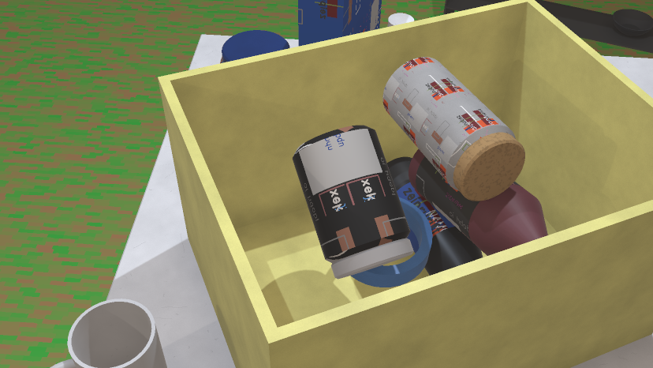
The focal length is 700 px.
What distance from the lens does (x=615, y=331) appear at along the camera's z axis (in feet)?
2.15

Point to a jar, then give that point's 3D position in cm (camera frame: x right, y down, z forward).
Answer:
(352, 200), at (2.3, 1.4, 59.9)

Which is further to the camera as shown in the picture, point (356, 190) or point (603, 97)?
point (603, 97)

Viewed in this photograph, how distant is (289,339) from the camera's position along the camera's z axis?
17.32 inches

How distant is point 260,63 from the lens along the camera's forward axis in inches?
25.71

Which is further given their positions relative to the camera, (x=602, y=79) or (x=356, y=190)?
(x=602, y=79)

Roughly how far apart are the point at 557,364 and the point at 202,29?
2015 millimetres

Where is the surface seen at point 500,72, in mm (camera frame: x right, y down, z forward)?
(198, -127, 792)

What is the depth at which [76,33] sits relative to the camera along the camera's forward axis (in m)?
2.40

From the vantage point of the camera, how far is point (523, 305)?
1.773ft

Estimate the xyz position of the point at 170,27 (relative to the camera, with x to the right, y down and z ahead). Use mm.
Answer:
(-542, -544, 2435)

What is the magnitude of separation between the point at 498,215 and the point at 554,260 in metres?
0.11

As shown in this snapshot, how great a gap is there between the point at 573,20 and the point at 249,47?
5.438 ft

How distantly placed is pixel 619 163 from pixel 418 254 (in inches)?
8.33

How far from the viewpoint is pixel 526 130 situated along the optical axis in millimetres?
799

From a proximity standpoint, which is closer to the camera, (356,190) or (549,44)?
(356,190)

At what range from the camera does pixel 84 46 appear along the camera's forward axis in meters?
2.34

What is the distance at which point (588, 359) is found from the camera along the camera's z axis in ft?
2.23
